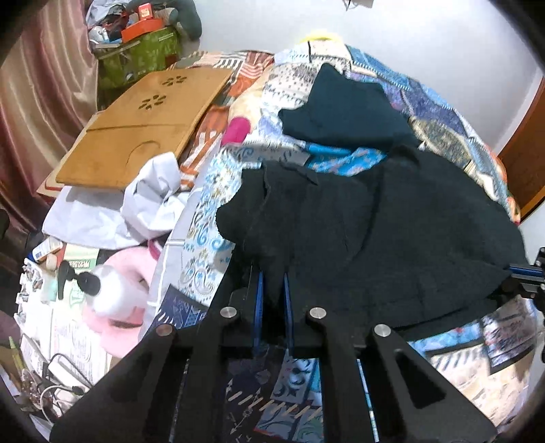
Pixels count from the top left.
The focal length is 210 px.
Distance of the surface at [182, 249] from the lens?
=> 22.0 centimeters
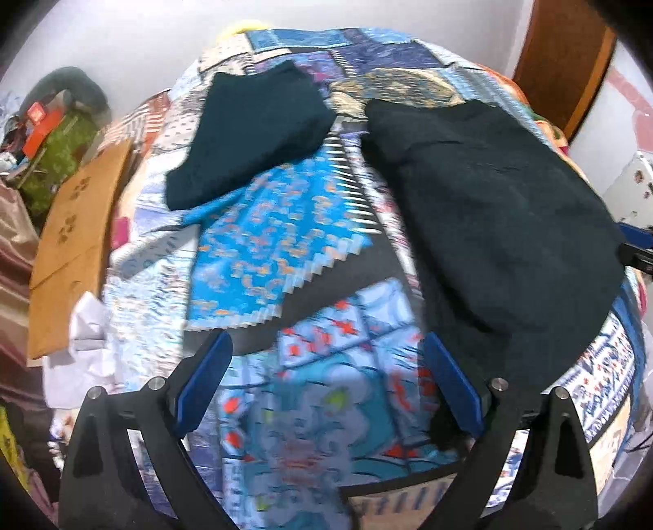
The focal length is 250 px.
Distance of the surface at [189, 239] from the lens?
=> 26.9 centimeters
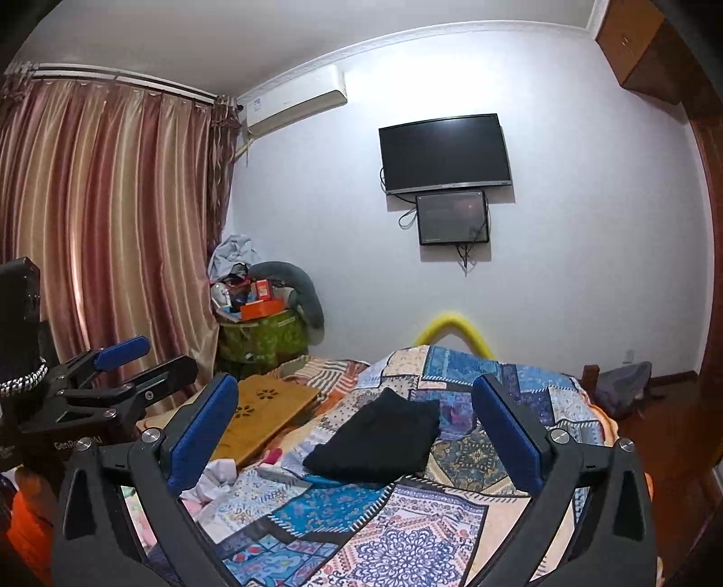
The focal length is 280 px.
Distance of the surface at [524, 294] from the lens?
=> 136.2 centimeters
